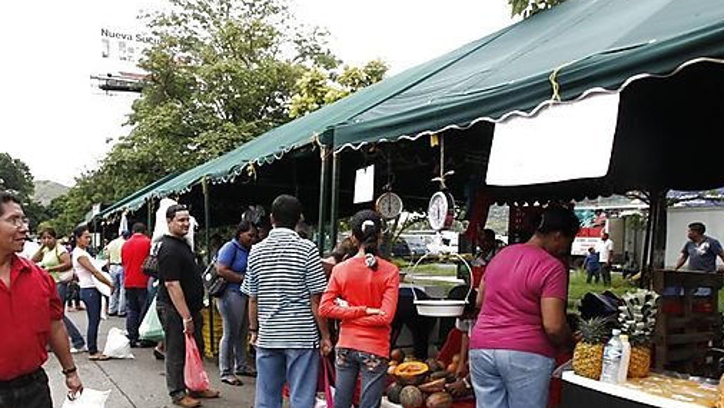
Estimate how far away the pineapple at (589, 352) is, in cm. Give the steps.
Opposite edges: (597, 317), (584, 377)
Actual size: about 29.5 cm
Size in the image = sqrt((597 - 584)^2 + (377 - 317)^2) = 61 px
Focal length: about 530 px
Depth = focal length * actual size / size in the image = 530 * 29.5 / 61 = 256.3 cm
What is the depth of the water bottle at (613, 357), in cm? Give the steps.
Opposite edges: (619, 329), (612, 383)
Actual size: about 25.0 cm
Size in the image = sqrt((619 - 612)^2 + (383 - 329)^2) = 54 px
Depth = focal length * actual size / size in the image = 530 * 25.0 / 54 = 245.4 cm
